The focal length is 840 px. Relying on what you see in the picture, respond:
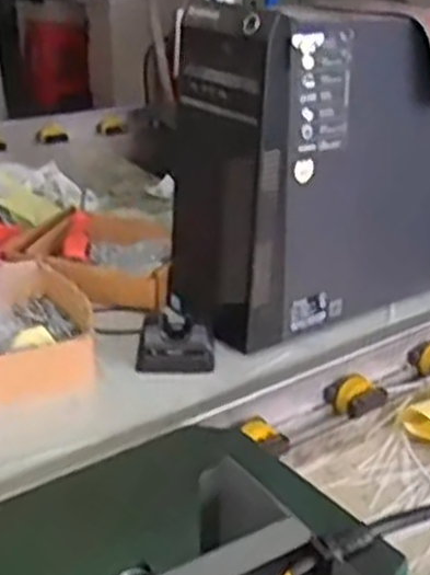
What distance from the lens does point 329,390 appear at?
0.965 m

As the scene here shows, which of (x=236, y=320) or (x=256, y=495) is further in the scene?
(x=236, y=320)

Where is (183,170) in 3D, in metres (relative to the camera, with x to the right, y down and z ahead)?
(-0.038, -0.141, 1.017)

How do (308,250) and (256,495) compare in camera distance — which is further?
(308,250)

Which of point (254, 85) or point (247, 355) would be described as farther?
point (247, 355)

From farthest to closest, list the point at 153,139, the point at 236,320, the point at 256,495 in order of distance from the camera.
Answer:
1. the point at 153,139
2. the point at 236,320
3. the point at 256,495

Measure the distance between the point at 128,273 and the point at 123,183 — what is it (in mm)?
789

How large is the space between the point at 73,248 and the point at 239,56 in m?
0.365

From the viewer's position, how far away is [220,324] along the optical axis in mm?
987

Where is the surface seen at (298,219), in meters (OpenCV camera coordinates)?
(0.093, -0.076, 0.935)

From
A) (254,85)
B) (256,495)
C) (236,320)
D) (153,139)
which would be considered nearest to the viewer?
(256,495)

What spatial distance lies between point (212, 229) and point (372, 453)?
0.311 meters

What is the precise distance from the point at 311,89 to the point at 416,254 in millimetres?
308

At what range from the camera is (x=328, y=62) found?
0.876 m

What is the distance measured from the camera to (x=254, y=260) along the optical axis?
2.995ft

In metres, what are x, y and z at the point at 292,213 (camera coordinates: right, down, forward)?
(0.086, -0.083, 0.928)

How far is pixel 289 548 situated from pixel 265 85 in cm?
55.7

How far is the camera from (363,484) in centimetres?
87.9

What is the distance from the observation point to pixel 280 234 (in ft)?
3.041

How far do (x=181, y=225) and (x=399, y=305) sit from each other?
30.3cm

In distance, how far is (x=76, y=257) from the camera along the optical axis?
109.5 centimetres

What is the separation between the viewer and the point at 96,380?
0.904 m

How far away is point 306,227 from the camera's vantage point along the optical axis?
3.093 feet
